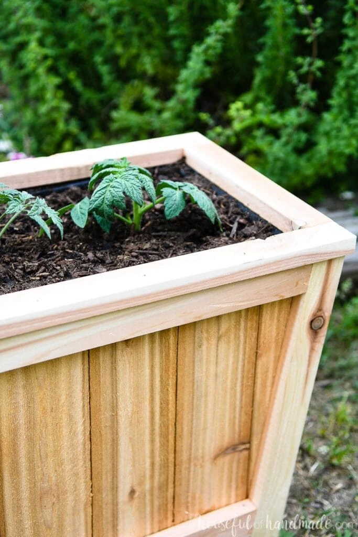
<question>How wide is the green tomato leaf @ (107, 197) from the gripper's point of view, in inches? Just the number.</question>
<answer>2.0</answer>
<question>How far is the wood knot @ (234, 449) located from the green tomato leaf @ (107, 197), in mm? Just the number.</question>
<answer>479</answer>
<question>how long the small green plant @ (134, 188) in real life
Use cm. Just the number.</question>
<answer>25.6</answer>
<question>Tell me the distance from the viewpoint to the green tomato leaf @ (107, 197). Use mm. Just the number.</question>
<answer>1499</answer>
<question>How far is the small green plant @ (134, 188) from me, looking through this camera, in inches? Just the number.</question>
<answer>58.9</answer>
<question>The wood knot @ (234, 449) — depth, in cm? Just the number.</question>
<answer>164.4</answer>
